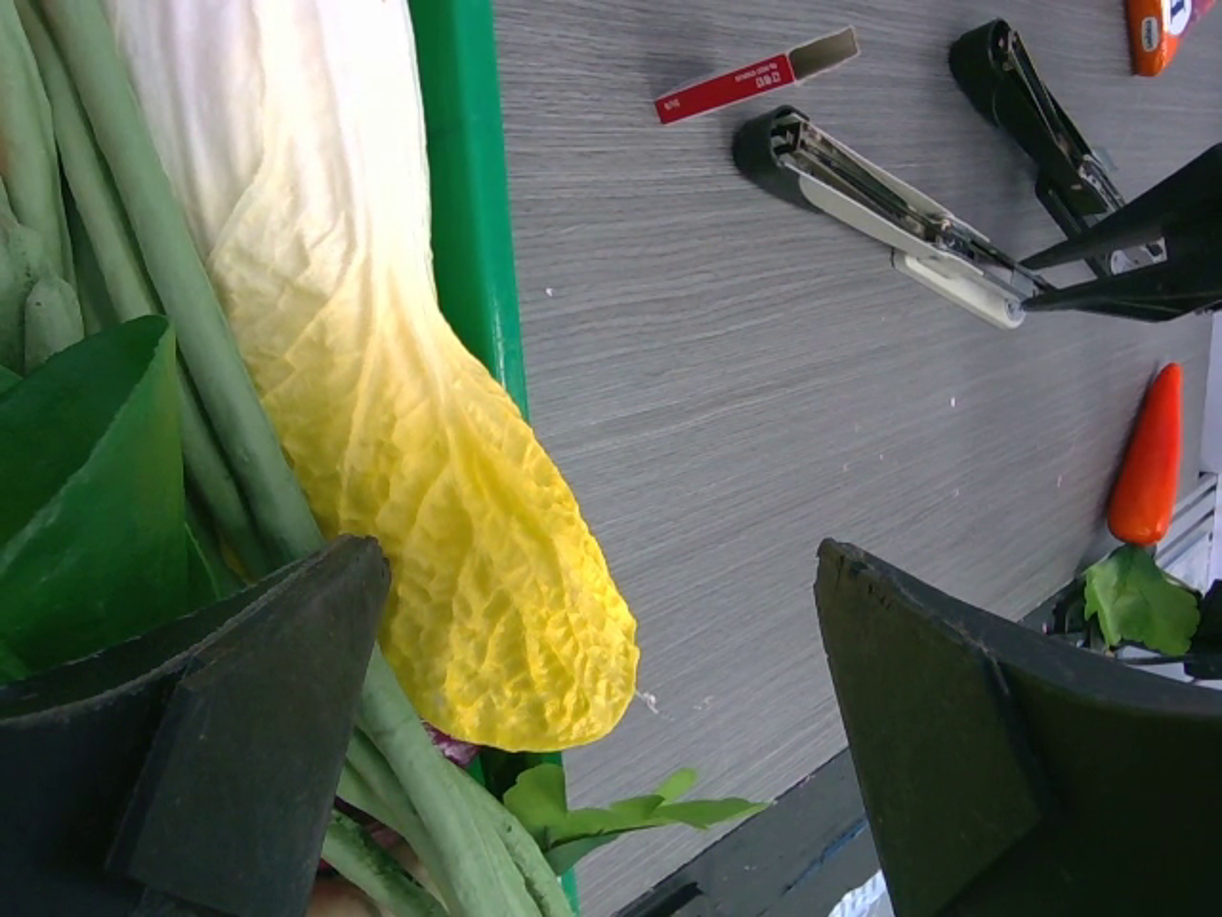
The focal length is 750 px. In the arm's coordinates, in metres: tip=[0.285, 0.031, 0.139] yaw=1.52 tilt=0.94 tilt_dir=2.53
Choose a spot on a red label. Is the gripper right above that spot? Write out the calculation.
Red label: at (757, 77)
Spot straight below the gripper: (525, 530)
Offset right in the picture ≈ 0.119 m
Offset up in the picture ≈ 0.138 m
Picture right, in the arm's axes = (cos(yaw), sin(yaw)) = (cos(1.52), sin(1.52)) = (0.051, 0.999)
Picture up, in the arm's axes = (-sin(yaw), cos(yaw)) = (-0.999, 0.051)
Move = offset right * picture right + offset up * picture up = 0.119 * (0.051, 0.999) + 0.138 * (-0.999, 0.051) = (-0.132, 0.126) m
Target = tip + move = (0.285, 0.031) + (-0.132, 0.126) = (0.153, 0.157) m
Distance to move = sqrt((-0.132)^2 + 0.126^2) = 0.182 m
Lined up (within 0.02 m)? 0.182 >= 0.02, so no
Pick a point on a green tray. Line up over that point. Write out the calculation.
Green tray: at (455, 33)
Spot straight below the gripper: (525, 530)
Offset right in the picture ≈ 0.002 m
Offset up in the picture ≈ 0.119 m
Picture right, in the arm's axes = (cos(yaw), sin(yaw)) = (cos(1.52), sin(1.52)) = (0.051, 0.999)
Picture up, in the arm's axes = (-sin(yaw), cos(yaw)) = (-0.999, 0.051)
Move = offset right * picture right + offset up * picture up = 0.002 * (0.051, 0.999) + 0.119 * (-0.999, 0.051) = (-0.119, 0.008) m
Target = tip + move = (0.285, 0.031) + (-0.119, 0.008) = (0.166, 0.039) m
Distance to move = sqrt((-0.119)^2 + 0.008^2) = 0.119 m
Lined up before moving (within 0.02 m)? 0.119 >= 0.02, so no
